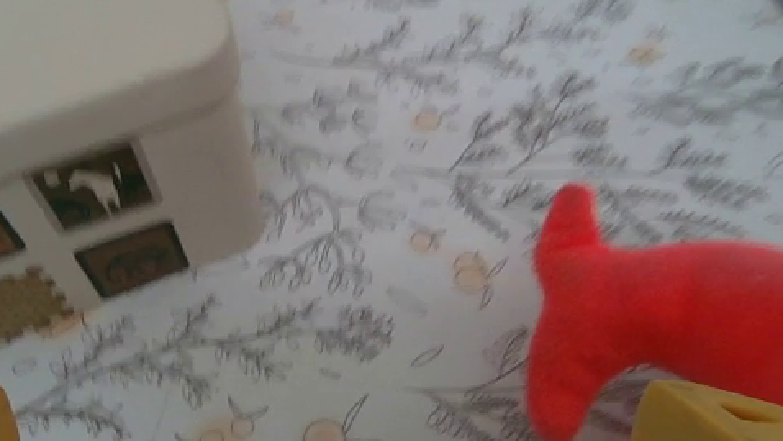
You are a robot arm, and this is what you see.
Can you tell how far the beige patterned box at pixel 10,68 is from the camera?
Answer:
approximately 14.9 centimeters
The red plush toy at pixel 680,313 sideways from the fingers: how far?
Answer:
8.0 centimeters right
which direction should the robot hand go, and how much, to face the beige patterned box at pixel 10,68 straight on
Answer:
7.3 centimeters left, 2.9 centimeters up
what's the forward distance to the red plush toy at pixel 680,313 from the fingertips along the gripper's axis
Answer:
approximately 4.7 centimeters
